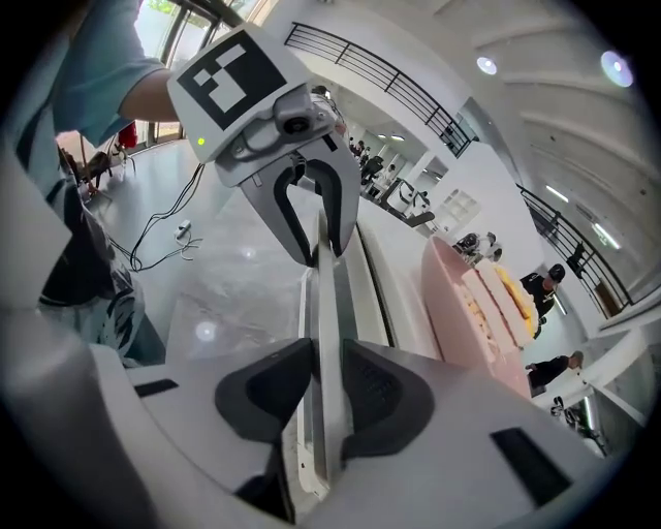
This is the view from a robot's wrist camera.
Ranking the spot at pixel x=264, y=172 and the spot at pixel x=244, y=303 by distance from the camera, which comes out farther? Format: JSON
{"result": "spot at pixel x=244, y=303"}
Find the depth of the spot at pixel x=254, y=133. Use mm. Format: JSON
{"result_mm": 96}
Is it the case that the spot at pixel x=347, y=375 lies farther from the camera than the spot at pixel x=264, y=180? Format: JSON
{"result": false}
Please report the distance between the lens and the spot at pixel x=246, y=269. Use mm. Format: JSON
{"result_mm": 336}
